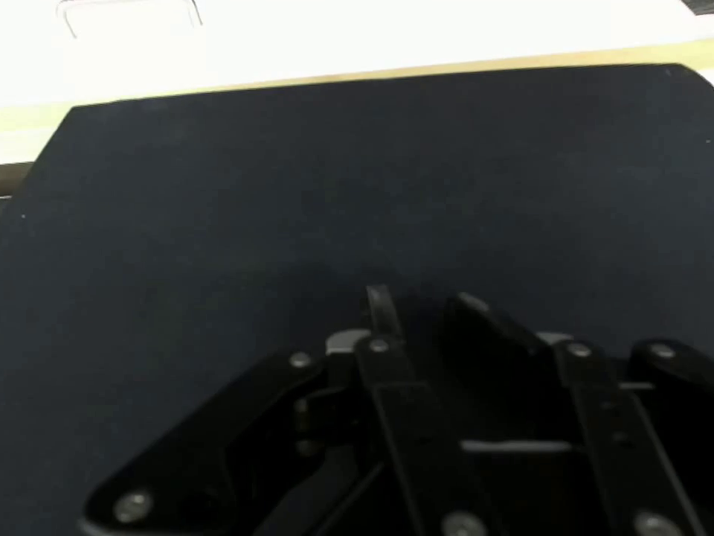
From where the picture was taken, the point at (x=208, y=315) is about 7.2 in away.
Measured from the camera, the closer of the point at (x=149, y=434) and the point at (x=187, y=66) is the point at (x=149, y=434).
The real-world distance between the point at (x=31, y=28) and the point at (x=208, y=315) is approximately 16.5 in.
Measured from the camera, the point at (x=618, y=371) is 4.8 in away.
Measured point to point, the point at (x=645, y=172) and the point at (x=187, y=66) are 12.2 in apart.
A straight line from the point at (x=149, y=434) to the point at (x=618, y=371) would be 4.9 in long.
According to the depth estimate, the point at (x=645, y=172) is 8.7 in from the camera.
